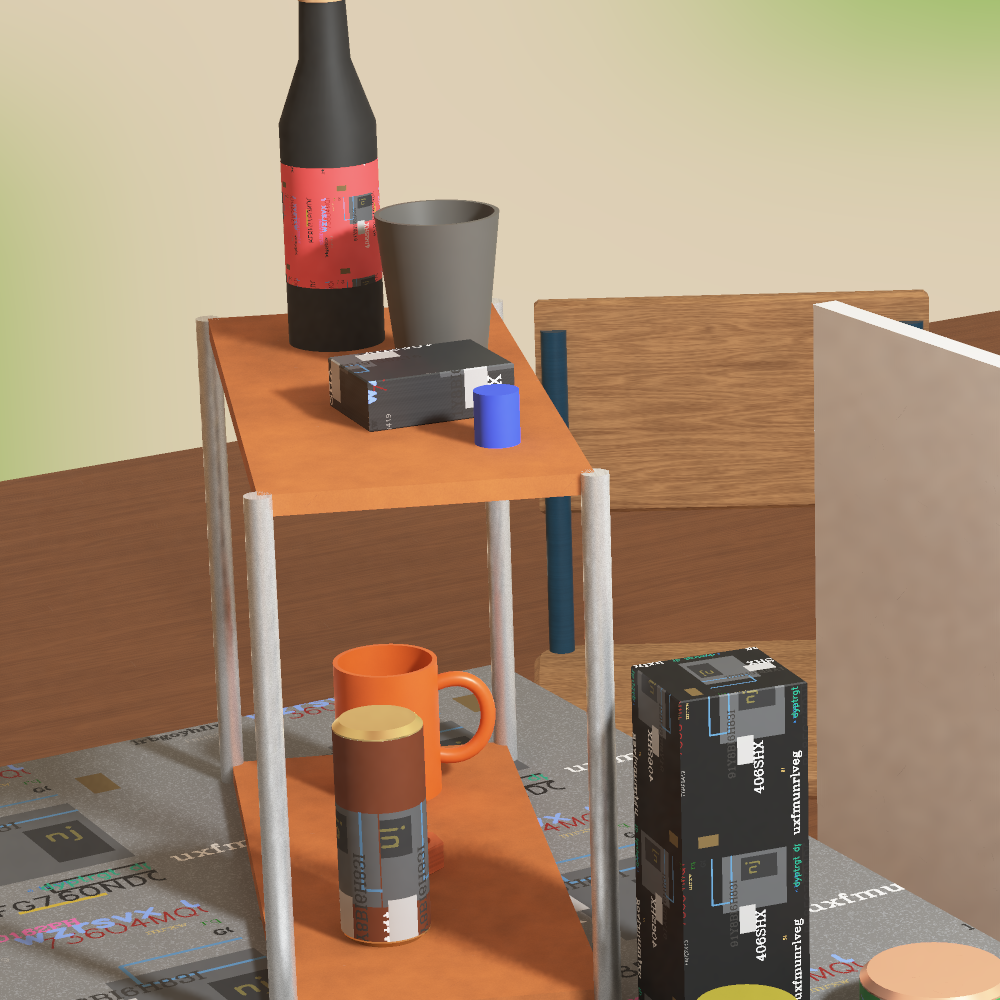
From this vantage point, how far off is the cup seen at (438, 269)? Give it in m. 2.21m
Camera-wise, the can seen at (381, 825) or the surface at (309, 692), which is closer? the can seen at (381, 825)
the surface at (338, 805) further than 1m from cam
Write 1 for yes and 0 for no. 1
With the box seen at (414, 383) as zero, what's the depth of the surface at (123, 679)? Give it in m. 3.34m
